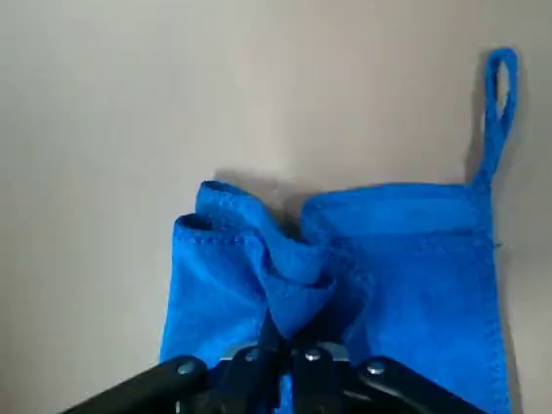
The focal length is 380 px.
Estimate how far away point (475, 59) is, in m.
0.13
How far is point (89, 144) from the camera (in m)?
0.17
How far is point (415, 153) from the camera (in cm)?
13.7
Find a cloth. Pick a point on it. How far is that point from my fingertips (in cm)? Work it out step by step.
Where the fingertips would meet: pixel (293, 323), depth: about 15.6 cm
Cloth: pixel (387, 272), depth: about 14.5 cm
Forward = object depth - fingertip depth = 14.5 - 15.6 = -1.1 cm
Right of the fingertips: about 3.7 cm
Down from the fingertips: about -2.3 cm
Distance = sqrt(forward^2 + right^2 + down^2) = sqrt((-1.1)^2 + 3.7^2 + (-2.3)^2) = 4.5 cm
